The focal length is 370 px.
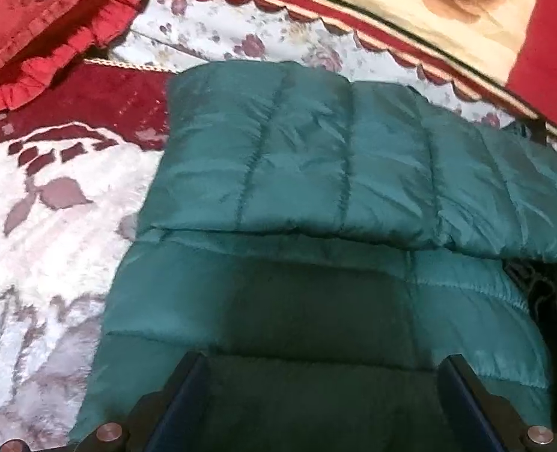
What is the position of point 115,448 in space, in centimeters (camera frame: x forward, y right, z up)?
(6.5, -3.8, -4.7)

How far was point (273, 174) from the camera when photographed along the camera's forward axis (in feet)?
0.58

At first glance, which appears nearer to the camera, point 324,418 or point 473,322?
point 324,418

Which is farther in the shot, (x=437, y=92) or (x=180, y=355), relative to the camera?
(x=437, y=92)

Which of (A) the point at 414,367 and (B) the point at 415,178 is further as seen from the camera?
(B) the point at 415,178

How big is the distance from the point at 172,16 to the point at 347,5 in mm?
177

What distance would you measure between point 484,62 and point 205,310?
351 millimetres

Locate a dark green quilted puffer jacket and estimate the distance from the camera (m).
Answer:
(328, 261), 0.162 m

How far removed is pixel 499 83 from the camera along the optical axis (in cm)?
31.1

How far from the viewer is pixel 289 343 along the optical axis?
135mm

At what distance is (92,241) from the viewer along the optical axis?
0.642 ft

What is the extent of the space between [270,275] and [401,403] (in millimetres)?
74

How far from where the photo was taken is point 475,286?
163mm

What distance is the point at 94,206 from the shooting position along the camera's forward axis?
8.73 inches

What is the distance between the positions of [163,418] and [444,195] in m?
0.16

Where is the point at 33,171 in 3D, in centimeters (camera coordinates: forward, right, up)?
(26.0, -20.6, 5.1)

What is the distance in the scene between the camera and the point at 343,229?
0.541ft

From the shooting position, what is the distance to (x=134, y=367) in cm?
12.4
